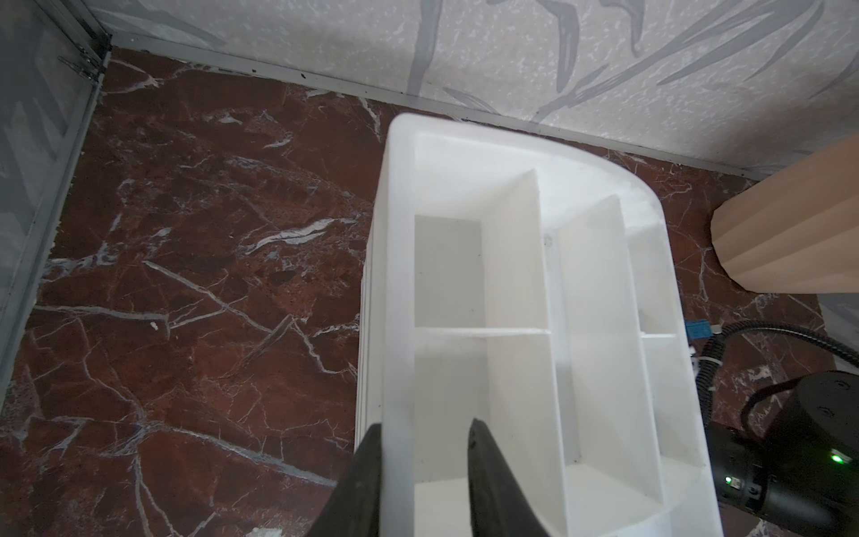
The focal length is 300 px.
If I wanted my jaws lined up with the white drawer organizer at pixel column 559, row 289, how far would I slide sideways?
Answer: 3.2 in to the right.
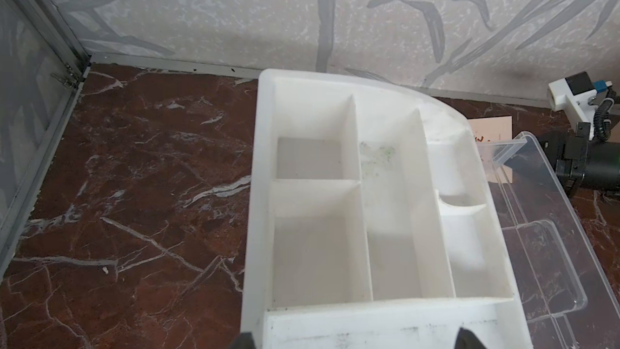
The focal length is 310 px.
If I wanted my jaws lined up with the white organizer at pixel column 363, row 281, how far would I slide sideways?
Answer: 0.2 in to the right.
